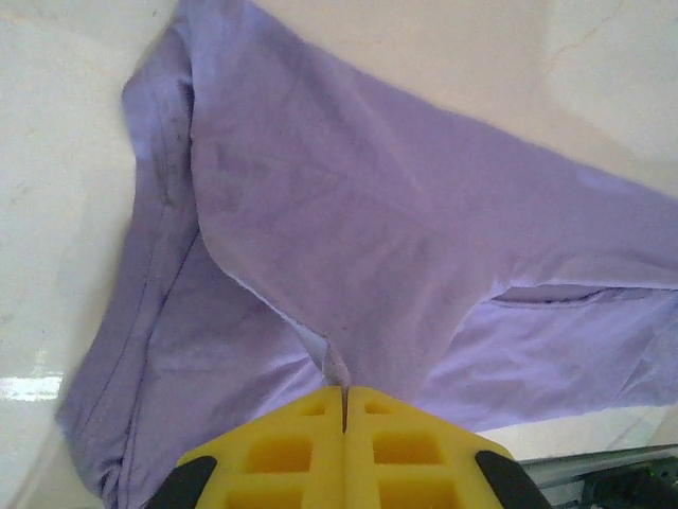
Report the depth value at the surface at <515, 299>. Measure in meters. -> About 0.349m.
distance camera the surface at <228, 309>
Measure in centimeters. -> About 24.6cm.
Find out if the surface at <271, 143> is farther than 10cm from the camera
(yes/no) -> Yes.
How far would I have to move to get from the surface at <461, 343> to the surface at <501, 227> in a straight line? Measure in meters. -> About 0.096m.
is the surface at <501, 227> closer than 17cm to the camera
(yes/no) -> No.
